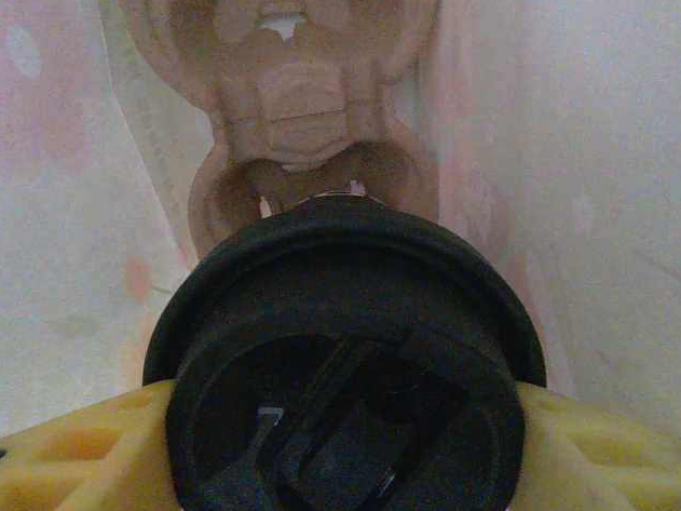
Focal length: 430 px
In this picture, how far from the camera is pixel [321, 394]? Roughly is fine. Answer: 0.08 metres
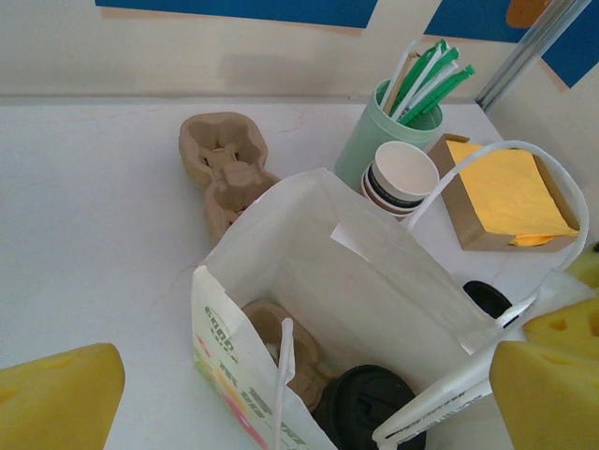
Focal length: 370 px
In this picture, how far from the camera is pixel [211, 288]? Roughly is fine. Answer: 0.19 metres
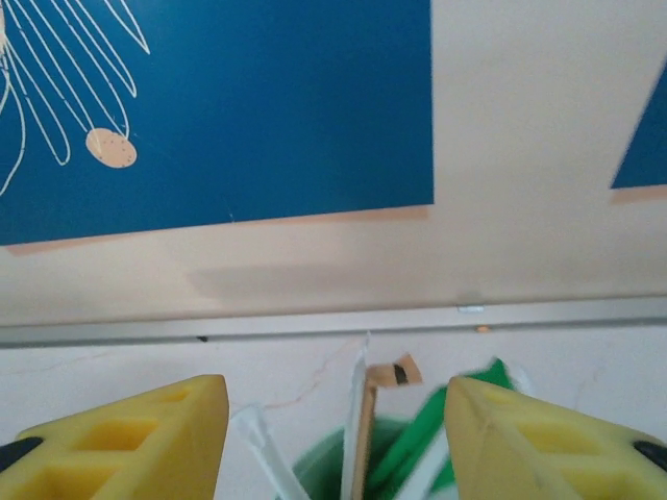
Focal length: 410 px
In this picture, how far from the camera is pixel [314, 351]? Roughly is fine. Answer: 0.40 metres
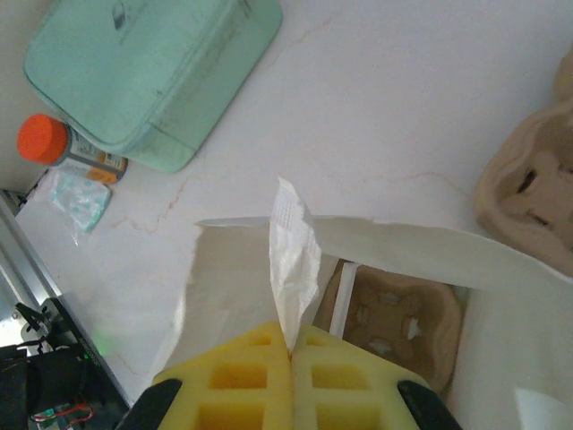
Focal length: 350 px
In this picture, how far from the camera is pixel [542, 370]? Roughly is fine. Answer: 0.11 metres
